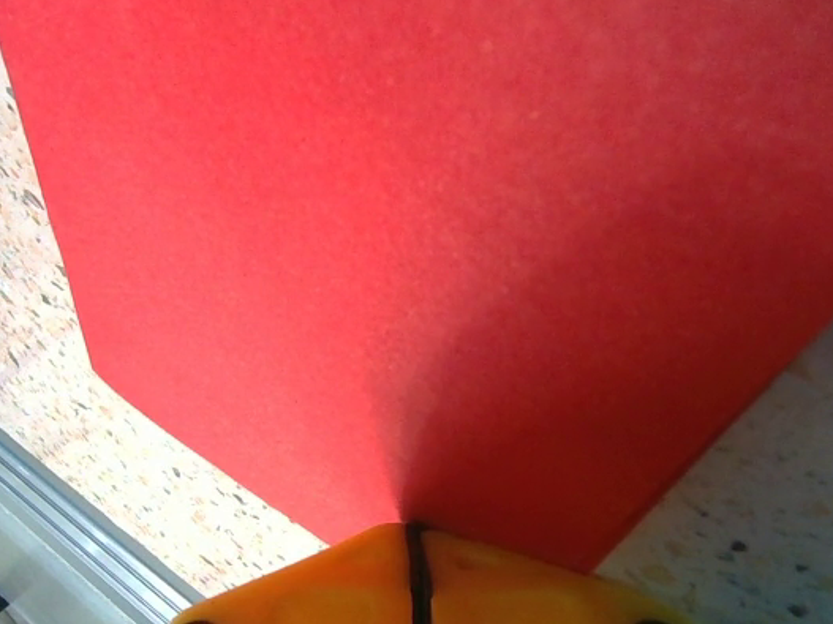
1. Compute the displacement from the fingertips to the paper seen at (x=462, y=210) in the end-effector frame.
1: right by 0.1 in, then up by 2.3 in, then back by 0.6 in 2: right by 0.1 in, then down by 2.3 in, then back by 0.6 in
1: right by 0.1 in, then up by 2.3 in, then back by 0.6 in
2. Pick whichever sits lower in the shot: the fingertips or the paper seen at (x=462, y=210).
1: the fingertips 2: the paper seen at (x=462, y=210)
1: the fingertips
